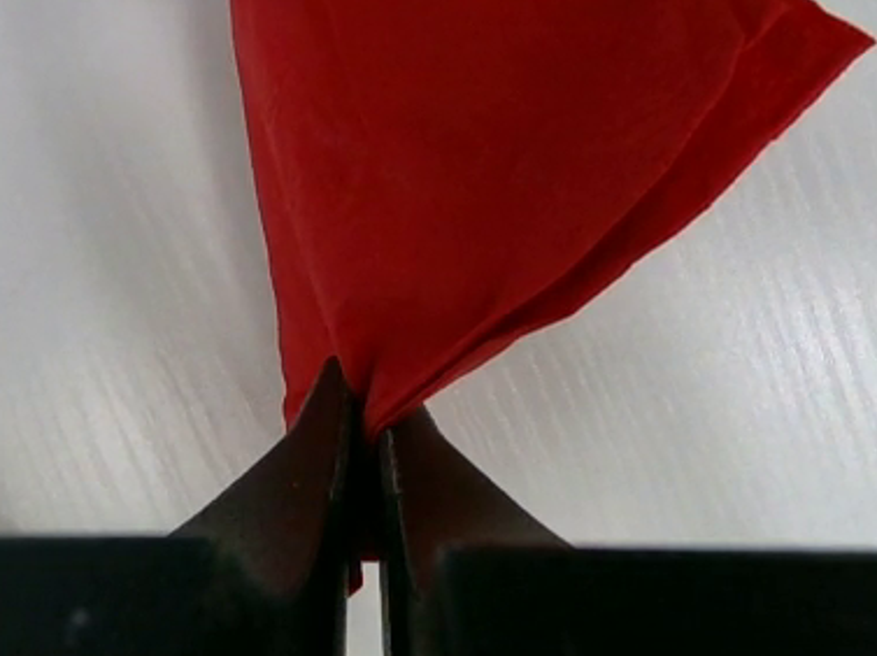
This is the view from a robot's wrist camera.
The distance from the fingertips to the red napkin seen at 515,61 is 5.9 centimeters.
